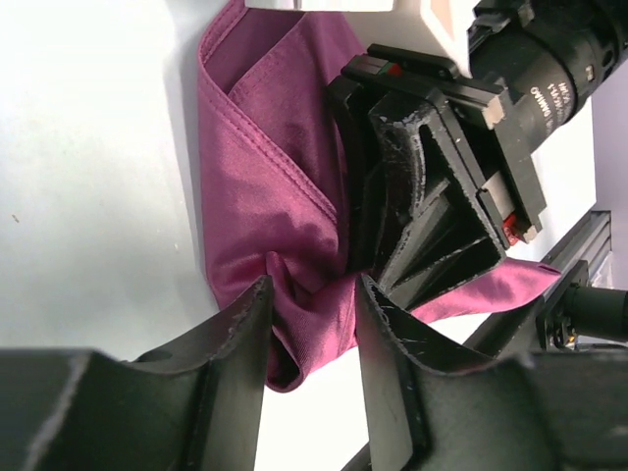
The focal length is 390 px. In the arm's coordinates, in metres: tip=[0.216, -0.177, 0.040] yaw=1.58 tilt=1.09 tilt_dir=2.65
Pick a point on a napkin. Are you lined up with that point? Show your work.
Napkin: pixel (266, 168)
Spot straight below the gripper: (270, 273)
Error right in the picture ~ -0.005 m
Error up in the picture ~ 0.044 m
Picture right, in the arm's axes = (cos(yaw), sin(yaw)) = (cos(1.58), sin(1.58)) = (-0.009, 1.000)
Picture up, in the arm's axes = (-sin(yaw), cos(yaw)) = (-1.000, -0.009)
Move = error right * picture right + error up * picture up = -0.005 * (-0.009, 1.000) + 0.044 * (-1.000, -0.009) = (-0.044, -0.005) m
New position = tip + move = (0.216, -0.177) + (-0.044, -0.005) = (0.172, -0.182) m
Length of the move = sqrt((-0.044)**2 + (-0.005)**2) = 0.044 m
Lined up (within 0.02 m)? 0.044 >= 0.02, so no
